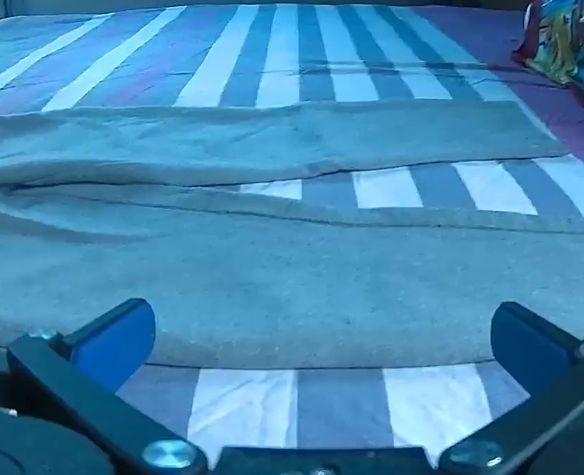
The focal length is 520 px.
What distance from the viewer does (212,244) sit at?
385mm

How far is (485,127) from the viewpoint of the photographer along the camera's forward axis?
0.570 meters

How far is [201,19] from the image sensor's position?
1095mm

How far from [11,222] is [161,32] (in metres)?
0.737

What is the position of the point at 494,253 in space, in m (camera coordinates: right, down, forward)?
(0.152, 0.014, 0.375)

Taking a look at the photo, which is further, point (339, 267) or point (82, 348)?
point (339, 267)

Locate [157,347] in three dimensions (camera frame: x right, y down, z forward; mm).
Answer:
(-77, 63, 289)

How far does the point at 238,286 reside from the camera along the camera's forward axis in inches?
13.55

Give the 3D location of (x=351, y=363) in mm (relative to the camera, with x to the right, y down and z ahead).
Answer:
(32, 71, 288)

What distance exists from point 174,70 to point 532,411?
2.552ft

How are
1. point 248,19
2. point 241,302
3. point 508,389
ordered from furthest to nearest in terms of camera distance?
1. point 248,19
2. point 241,302
3. point 508,389

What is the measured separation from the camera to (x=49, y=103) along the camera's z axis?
655mm

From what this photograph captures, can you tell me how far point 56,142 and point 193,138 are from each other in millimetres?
160

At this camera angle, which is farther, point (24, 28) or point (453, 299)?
point (24, 28)

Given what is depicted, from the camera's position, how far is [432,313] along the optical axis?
0.319 metres

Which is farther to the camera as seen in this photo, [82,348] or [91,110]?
[91,110]

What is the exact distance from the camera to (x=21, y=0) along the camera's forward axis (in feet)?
5.690

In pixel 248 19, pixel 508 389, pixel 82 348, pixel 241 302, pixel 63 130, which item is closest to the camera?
pixel 82 348

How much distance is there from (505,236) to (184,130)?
0.355 meters

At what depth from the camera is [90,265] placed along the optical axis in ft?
1.169

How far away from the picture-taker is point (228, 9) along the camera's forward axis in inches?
47.38

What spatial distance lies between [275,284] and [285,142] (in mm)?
227

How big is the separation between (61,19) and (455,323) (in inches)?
52.07
